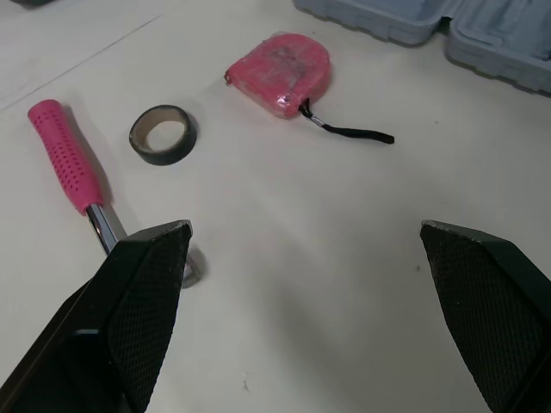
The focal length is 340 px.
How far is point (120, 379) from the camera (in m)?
0.060
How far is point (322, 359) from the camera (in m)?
0.161
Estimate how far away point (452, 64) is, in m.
0.229
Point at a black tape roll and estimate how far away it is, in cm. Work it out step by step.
Pixel: (161, 114)
Endpoints: (137, 152), (189, 118)
Size in pixels = √((189 − 137)² + (152 − 118)²) = 62 px
Actual size ≈ 4.1 cm
Depth = focal length × actual size ÷ size in pixels = 340 × 4.1 ÷ 62 = 22.5 cm
